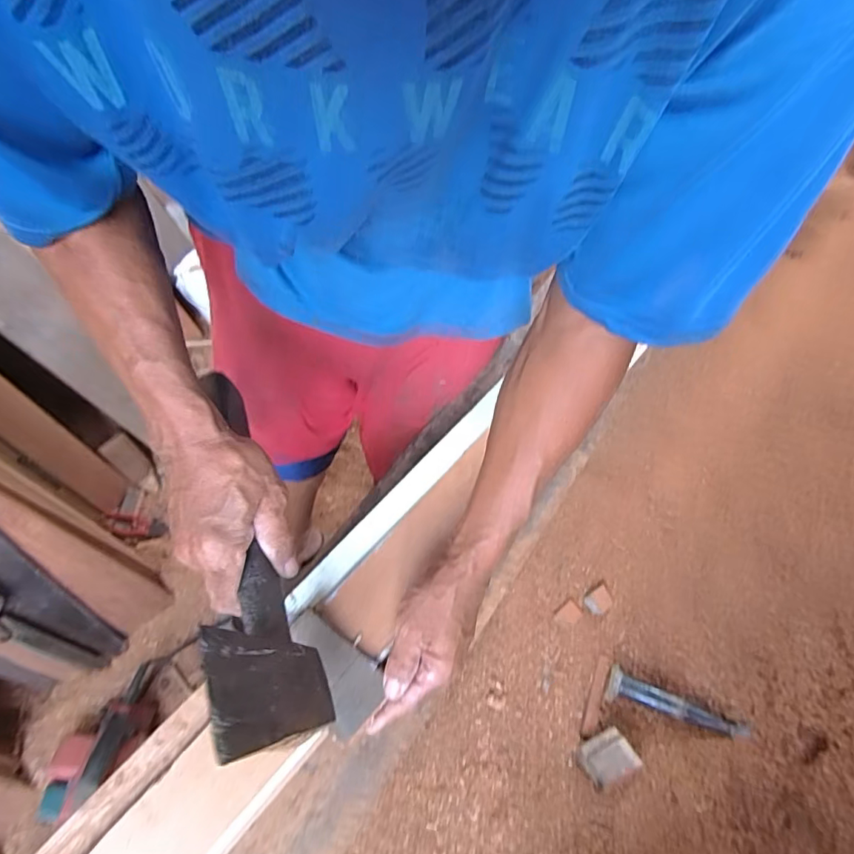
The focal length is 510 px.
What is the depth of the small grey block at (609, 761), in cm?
65.9
